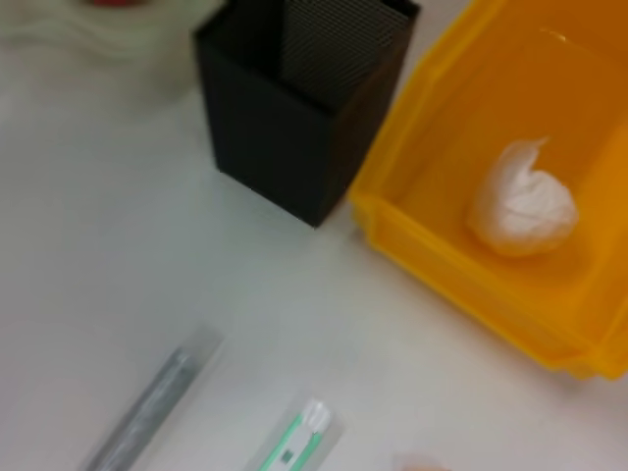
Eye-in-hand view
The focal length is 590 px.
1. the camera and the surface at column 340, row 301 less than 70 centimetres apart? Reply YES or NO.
YES
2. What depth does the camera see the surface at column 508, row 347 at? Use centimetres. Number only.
30.9
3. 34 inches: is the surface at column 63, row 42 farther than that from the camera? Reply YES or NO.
NO
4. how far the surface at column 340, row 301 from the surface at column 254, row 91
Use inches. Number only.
4.8
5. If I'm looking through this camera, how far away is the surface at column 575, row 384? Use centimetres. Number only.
30.3
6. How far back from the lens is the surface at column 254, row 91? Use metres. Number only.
0.250
